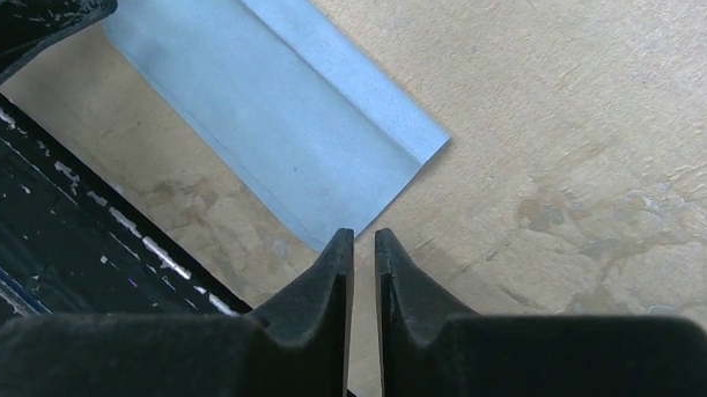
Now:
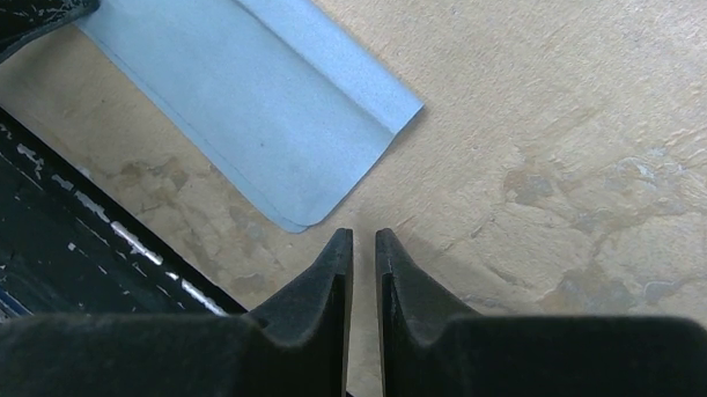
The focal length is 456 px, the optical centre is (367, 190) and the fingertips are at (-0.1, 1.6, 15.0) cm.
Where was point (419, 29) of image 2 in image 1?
[442, 65]
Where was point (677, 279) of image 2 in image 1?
[678, 304]
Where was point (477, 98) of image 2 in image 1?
[495, 131]
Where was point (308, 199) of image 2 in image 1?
[337, 221]
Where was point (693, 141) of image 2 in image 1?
[695, 176]
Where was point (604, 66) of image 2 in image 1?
[614, 105]
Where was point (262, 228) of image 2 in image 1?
[287, 246]
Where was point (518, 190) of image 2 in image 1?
[532, 217]
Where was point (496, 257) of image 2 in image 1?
[510, 279]
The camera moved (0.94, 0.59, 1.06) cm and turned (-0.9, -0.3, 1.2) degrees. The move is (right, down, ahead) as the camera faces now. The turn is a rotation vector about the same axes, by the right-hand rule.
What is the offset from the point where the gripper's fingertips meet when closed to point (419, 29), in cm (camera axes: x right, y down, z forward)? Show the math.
Match in image 1: (442, 65)
Lens distortion: small
Corrected for the turn = (442, 65) rotated by (0.9, 0.3, -1.2) degrees = (442, 56)
Parallax in y = 56 − 29 = 27 px
Pixels from centre = 56 − 190 = -134 px
Depth = (focal length × move down − pixels from centre × move ahead) / parallax = (456 × 0.59 − (-134) × 1.06) / 27 = (269.04 − (-142.04)) / 27 = 411.08 / 27 = 15.2 cm
Right of the camera = (x − centre x) × depth / focal length = (419 − 367) × 15.2 / 456 = 1.7 cm
Down from the camera = (y − centre y) × depth / focal length = (29 − 190) × 15.2 / 456 = -5.4 cm
Offset = (right, down, depth) − fingertips = (1.7, -5.4, 15.2) − (-0.1, 1.6, 15.0) = (1.8, -7.0, 0.2) cm
If I closed now, would that point be between the fingertips? no
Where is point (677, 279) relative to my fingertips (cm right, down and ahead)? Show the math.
Match in image 1: (678, 304)
Lens distortion: small
Corrected for the turn = (678, 304) rotated by (0.9, 0.3, -1.2) degrees = (683, 290)
Parallax in y = 290 − 279 = 11 px
Pixels from centre = 290 − 190 = 100 px
Depth = (focal length × move down − pixels from centre × move ahead) / parallax = (456 × 0.59 − 100 × 1.06) / 11 = (269.04 − 106) / 11 = 163.04 / 11 = 14.8 cm
Right of the camera = (x − centre x) × depth / focal length = (677 − 367) × 14.8 / 456 = 10.1 cm
Down from the camera = (y − centre y) × depth / focal length = (279 − 190) × 14.8 / 456 = 2.9 cm
Offset = (right, down, depth) − fingertips = (10.1, 2.9, 14.8) − (-0.1, 1.6, 15.0) = (10.2, 1.3, -0.2) cm
If I closed now, would that point be between the fingertips? no
